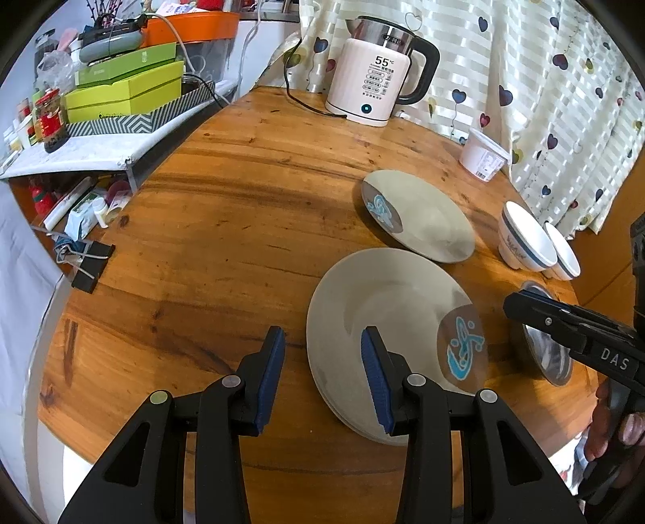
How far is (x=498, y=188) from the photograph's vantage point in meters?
0.462

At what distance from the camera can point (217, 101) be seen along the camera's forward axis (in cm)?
43.7

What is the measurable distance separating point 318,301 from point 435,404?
4.41 inches

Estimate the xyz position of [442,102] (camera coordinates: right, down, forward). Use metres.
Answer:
(0.356, -0.491, 0.535)

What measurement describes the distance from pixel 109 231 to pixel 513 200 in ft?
2.456

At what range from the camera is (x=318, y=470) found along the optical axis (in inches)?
4.58

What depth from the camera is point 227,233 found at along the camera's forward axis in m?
0.205

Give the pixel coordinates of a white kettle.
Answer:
[375,85]

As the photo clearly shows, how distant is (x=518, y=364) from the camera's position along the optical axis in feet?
0.622

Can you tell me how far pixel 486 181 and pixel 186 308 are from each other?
0.600 m

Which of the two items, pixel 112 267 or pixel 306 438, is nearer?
pixel 306 438

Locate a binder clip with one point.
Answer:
(91,262)

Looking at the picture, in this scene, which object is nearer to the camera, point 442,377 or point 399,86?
point 442,377

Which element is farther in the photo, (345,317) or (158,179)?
(158,179)

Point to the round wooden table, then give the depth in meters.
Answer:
[226,226], 0.209 meters

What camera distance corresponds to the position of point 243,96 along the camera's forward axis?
1.404ft

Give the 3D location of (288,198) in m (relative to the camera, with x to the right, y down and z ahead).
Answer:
(-0.033, -0.074, 0.247)

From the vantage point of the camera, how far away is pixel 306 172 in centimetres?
28.2

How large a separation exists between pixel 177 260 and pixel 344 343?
14.5 cm

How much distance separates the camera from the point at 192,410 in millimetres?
63
